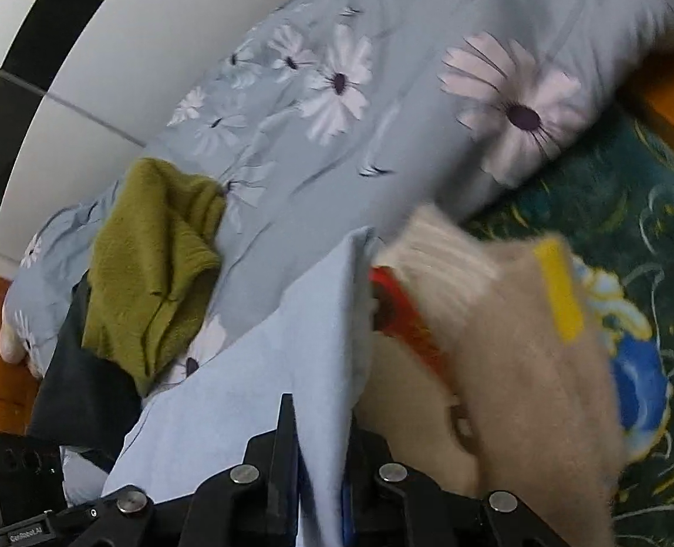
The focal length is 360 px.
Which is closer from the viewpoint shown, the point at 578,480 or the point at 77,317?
the point at 578,480

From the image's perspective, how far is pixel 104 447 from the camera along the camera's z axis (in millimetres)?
404

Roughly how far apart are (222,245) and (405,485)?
408 millimetres

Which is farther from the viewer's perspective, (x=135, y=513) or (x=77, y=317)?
(x=77, y=317)

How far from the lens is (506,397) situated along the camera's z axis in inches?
5.30

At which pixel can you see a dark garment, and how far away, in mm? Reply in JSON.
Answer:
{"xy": [84, 395], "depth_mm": 416}

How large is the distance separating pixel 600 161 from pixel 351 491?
0.994 ft

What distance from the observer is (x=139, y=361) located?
43.5 centimetres

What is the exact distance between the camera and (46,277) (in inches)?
39.00

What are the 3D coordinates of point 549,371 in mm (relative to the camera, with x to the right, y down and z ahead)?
(88, 37, 127)

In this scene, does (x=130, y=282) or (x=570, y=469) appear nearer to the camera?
(x=570, y=469)

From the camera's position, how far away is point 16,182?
124.3 centimetres

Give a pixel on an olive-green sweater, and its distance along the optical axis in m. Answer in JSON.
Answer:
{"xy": [154, 272], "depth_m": 0.394}

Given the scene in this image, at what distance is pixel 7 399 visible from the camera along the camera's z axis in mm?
1030

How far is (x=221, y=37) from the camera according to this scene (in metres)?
1.221

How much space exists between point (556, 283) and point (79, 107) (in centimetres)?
176.0

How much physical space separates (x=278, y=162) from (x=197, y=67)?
4.141 feet

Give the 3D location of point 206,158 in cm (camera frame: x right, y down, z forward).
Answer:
(-24.9, -22.9, 65.2)

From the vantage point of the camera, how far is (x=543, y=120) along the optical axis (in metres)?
0.230
